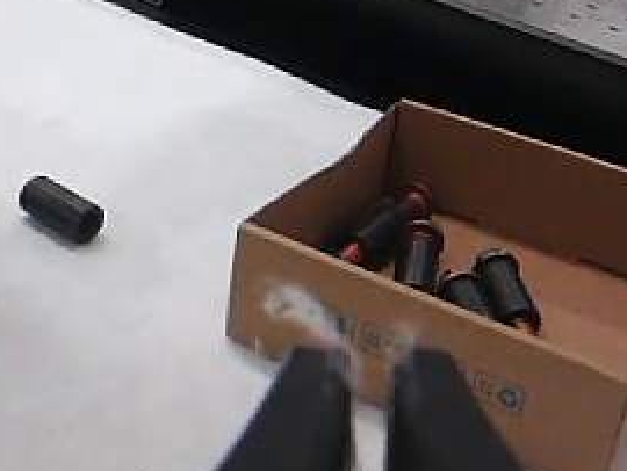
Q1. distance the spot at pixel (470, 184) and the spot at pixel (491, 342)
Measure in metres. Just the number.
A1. 0.155

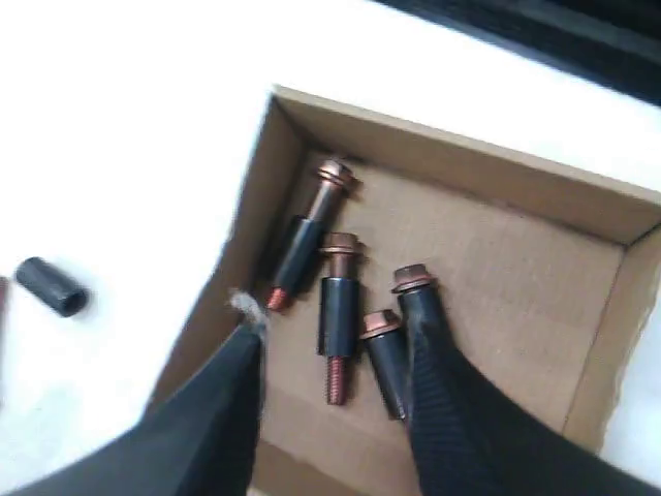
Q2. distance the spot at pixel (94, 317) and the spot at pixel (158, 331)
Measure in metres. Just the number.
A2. 0.039

